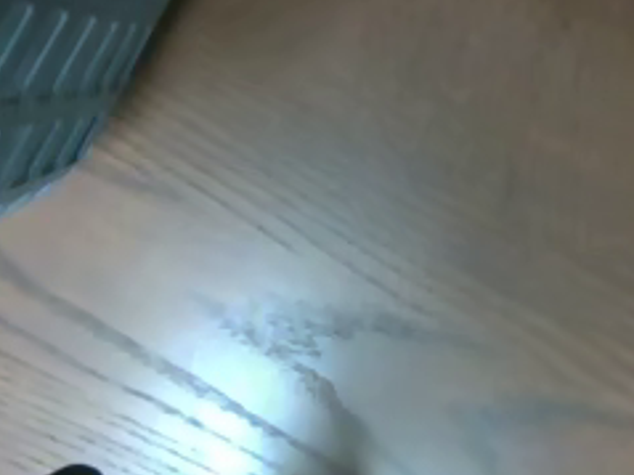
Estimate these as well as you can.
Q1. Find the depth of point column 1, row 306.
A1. 41.0cm

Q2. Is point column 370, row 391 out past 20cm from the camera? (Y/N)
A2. Y

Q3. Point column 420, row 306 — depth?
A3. 38.2cm

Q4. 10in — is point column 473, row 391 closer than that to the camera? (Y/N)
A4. N

